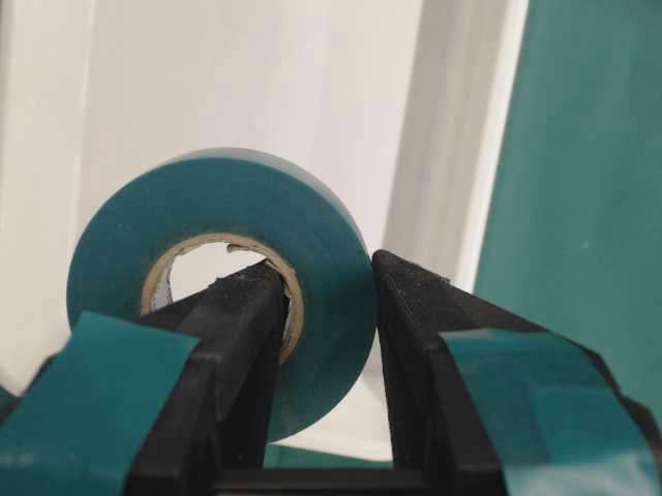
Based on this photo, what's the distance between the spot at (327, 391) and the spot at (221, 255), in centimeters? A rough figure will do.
approx 19cm
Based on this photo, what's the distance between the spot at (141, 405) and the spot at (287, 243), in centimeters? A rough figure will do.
approx 7cm
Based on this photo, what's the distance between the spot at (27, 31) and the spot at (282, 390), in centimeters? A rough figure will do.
approx 23cm
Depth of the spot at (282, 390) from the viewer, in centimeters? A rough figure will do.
It's about 15cm away.
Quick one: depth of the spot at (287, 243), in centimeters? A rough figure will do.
14cm from the camera.
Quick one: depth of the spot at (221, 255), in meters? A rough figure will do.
That's 0.34m.
